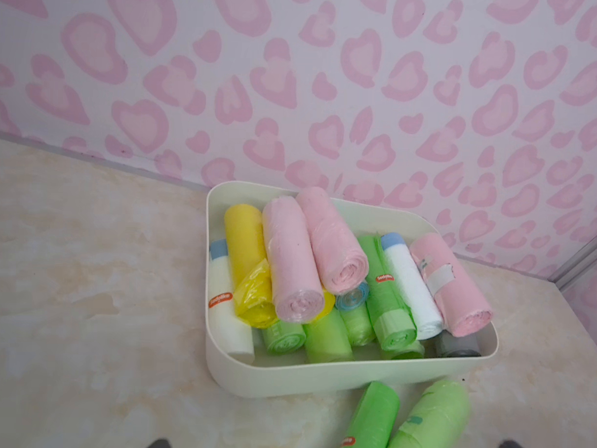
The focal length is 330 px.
### Is the pink trash-bag roll at 462,304 narrow enough for the jaws at an opening of 8 cm?
Yes.

### Tell me: right or left, which way does the pale green roll at 427,436 have to move to be centred across the width of the photo?
left

### Give the horizontal direction the white roll at 427,316 has to move in to be centred in the image.
left

### In the camera image, is the white roll at 427,316 up or down from the pale green roll at 427,436?
up

### The pink trash-bag roll at 462,304 won't move. To reach it, does the pale green roll at 427,436 go up or down in the image?
up

